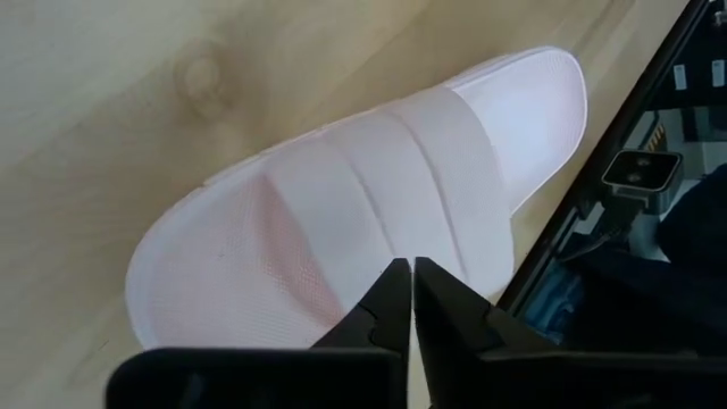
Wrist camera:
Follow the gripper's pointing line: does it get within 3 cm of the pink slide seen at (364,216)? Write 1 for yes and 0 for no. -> 1
